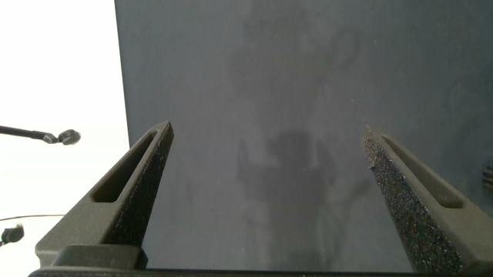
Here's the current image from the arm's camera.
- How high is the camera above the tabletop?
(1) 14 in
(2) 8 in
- (1)
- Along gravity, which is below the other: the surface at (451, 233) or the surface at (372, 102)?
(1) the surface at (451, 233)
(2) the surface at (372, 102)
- (2)
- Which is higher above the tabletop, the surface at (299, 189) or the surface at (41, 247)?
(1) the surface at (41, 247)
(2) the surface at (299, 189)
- (1)
